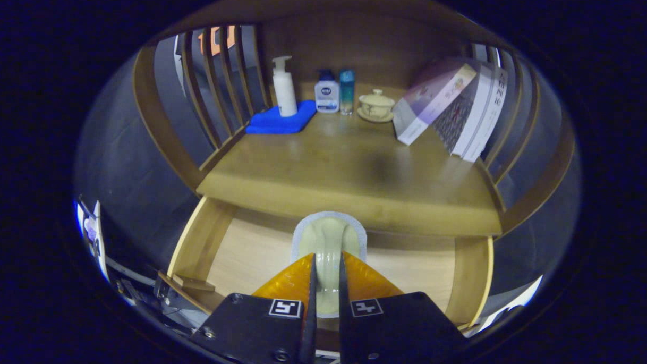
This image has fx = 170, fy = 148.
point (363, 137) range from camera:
0.319m
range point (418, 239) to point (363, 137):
0.254m
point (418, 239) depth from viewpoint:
0.274m
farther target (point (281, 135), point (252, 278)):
point (281, 135)
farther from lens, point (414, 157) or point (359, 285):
point (414, 157)
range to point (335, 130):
0.342m
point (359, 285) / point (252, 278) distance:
0.257m
